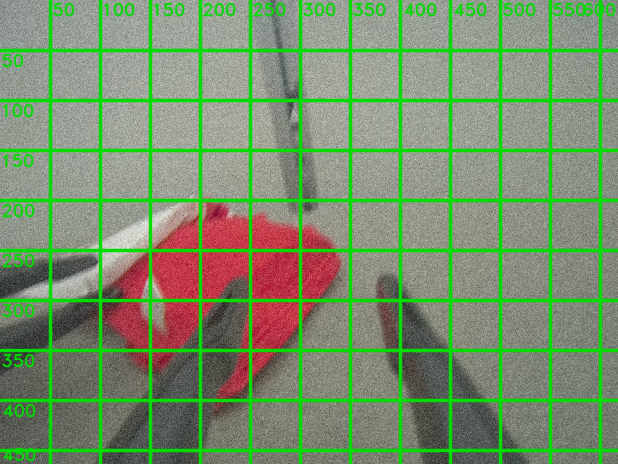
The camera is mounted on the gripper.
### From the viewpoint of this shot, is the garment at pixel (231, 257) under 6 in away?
Nope.

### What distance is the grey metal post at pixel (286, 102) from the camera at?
25.2 in.

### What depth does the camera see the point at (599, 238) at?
11.2 in.

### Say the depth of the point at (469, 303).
8.9 in.

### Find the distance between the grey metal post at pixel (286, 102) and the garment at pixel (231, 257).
19.4 in.

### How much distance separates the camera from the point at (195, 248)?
9.3 in.

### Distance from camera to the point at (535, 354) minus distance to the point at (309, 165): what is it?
-20.2 in.

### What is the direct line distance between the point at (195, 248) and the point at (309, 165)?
19.3 in.

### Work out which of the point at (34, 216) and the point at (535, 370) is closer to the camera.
The point at (535, 370).

